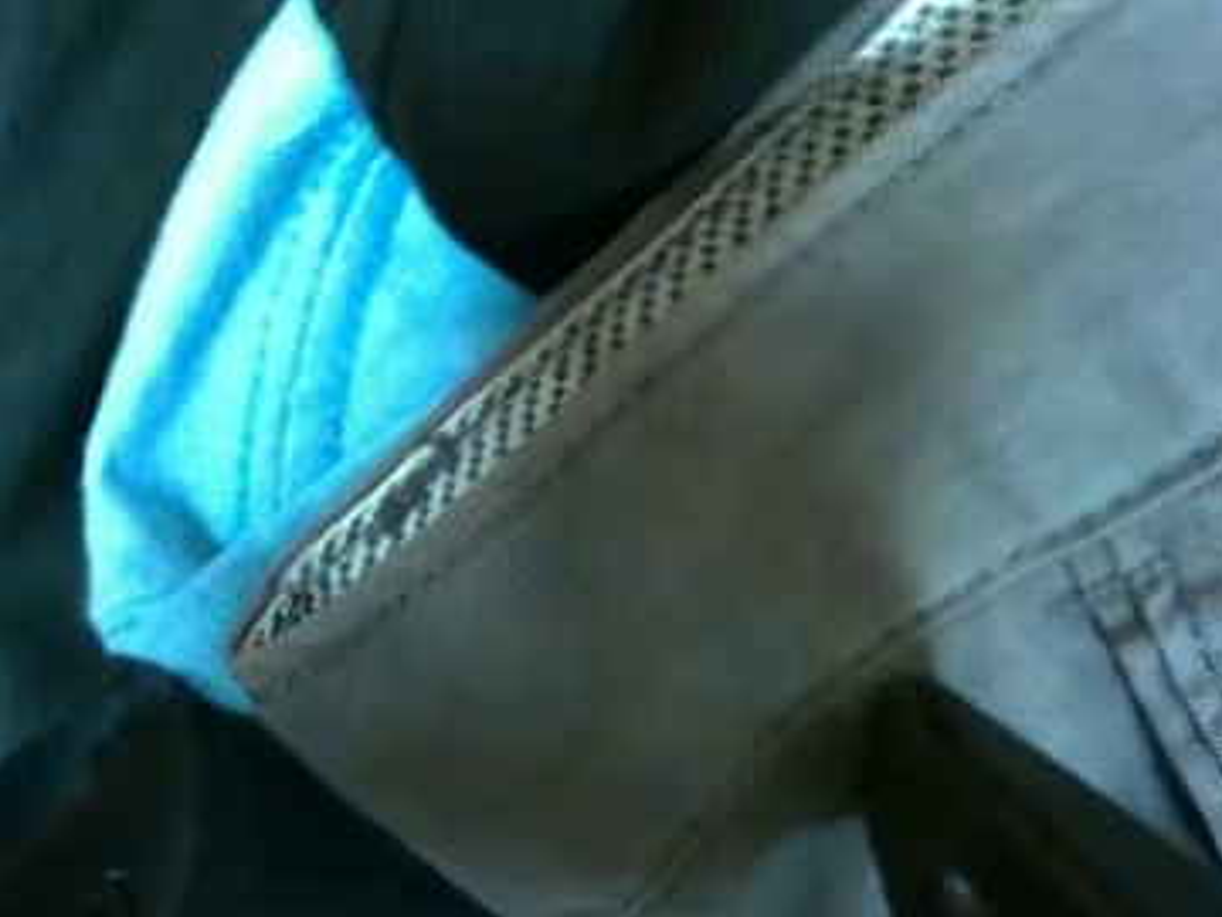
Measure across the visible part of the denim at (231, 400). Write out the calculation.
Physical size ≈ 4.5 cm
Opposite edges: (91, 596), (399, 165)
Size in the image = √((399 − 91)² + (596 − 165)²) = 530 px
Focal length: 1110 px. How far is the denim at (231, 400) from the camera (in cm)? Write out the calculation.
Depth = focal length × physical size ÷ size in the image = 1110 × 4.5 ÷ 530 = 9.4 cm
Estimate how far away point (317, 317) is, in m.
0.09
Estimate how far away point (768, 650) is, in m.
0.09
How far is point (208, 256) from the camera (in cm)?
9.2
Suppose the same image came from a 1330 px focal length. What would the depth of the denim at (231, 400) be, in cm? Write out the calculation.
Depth = focal length × physical size ÷ size in the image = 1330 × 4.5 ÷ 530 = 11.3 cm
